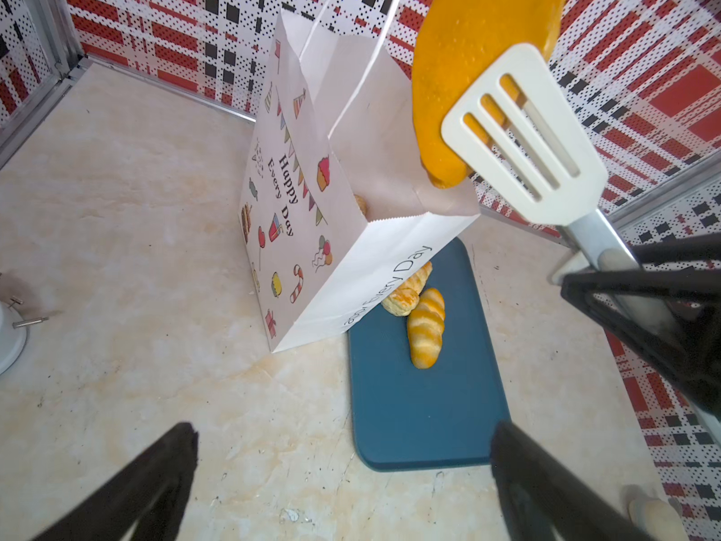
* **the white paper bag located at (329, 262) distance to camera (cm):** 22.8
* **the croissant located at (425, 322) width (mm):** 56
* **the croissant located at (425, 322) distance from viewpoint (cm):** 46.3
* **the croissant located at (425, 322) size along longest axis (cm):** 11.7
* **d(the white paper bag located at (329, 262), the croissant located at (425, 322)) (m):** 0.283
